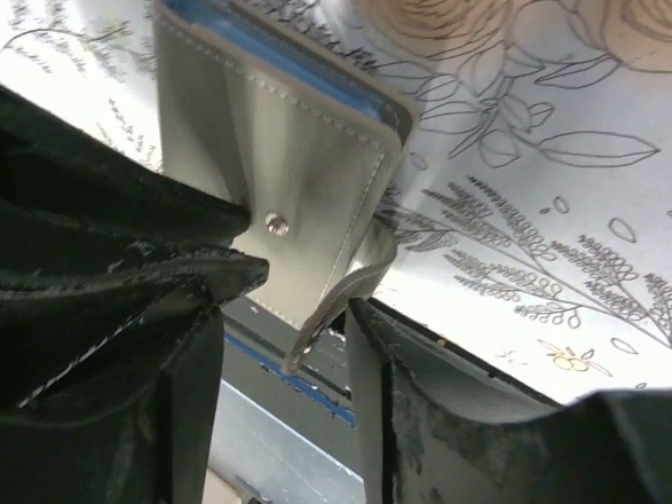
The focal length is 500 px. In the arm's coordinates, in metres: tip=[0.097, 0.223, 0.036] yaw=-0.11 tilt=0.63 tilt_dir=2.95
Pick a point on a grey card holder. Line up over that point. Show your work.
Grey card holder: pixel (286, 131)
Going straight down, the gripper lands at: (314, 271)
Gap right in the picture ≈ -0.009 m
Gap up in the picture ≈ 0.049 m
Picture right, in the arm's axes = (cos(yaw), sin(yaw)) = (cos(-0.11), sin(-0.11)) = (0.994, -0.110)
Picture up, in the arm's axes = (-sin(yaw), cos(yaw)) = (0.110, 0.994)
Move = gap right × picture right + gap up × picture up = -0.009 × (0.994, -0.110) + 0.049 × (0.110, 0.994) = (-0.004, 0.050) m
Goal = tip + move = (0.097, 0.223) + (-0.004, 0.050) = (0.093, 0.273) m
Length of the move = √((-0.004)² + 0.050²) = 0.050 m
Lined up to begin with (within 0.02 m)? 0.050 ≥ 0.02, so no
